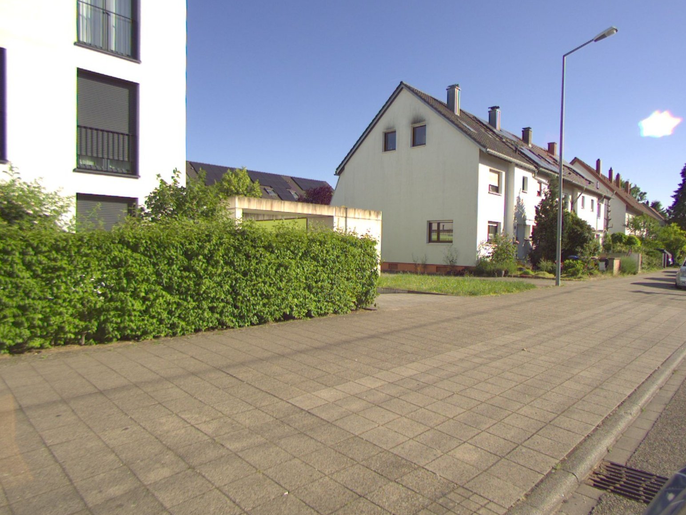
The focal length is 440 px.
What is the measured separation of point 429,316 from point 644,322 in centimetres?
442

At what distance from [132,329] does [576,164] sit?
44.0 m

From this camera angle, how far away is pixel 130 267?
234 inches

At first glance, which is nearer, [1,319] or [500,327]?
[1,319]

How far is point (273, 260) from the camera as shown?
24.4ft

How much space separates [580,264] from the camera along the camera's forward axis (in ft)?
70.5

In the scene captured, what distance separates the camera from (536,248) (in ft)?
85.5

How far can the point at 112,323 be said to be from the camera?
5902mm

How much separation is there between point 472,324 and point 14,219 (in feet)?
23.9

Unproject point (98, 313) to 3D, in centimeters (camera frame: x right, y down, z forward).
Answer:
(-326, 71, 584)

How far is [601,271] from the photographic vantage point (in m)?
21.5

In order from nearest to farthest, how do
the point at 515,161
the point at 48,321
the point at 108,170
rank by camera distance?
the point at 48,321 → the point at 108,170 → the point at 515,161

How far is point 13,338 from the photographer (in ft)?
17.0

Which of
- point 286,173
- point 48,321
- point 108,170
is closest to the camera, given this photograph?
point 48,321

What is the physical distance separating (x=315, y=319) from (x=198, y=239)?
2.44 m

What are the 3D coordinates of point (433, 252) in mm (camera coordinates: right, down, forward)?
(5132, -283, 24976)

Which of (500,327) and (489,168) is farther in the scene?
(489,168)

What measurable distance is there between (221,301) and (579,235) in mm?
24184

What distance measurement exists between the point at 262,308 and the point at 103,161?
259 inches

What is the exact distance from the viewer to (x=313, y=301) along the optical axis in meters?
8.13

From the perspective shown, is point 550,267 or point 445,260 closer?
point 550,267

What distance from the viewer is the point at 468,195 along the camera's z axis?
77.0 ft

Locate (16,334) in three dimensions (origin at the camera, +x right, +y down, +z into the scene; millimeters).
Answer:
(-3926, 891, 5243)
